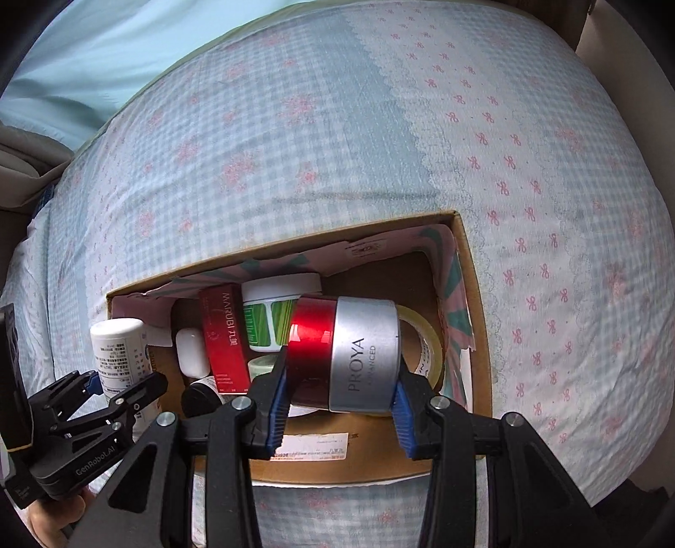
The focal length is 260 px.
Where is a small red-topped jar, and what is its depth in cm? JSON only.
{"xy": [343, 356], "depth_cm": 9.3}
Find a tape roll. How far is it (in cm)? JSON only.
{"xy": [430, 366], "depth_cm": 19.1}
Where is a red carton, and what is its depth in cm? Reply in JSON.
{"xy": [223, 326], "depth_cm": 21.9}
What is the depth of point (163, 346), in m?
0.24
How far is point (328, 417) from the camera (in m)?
0.22
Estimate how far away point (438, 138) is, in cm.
22.3
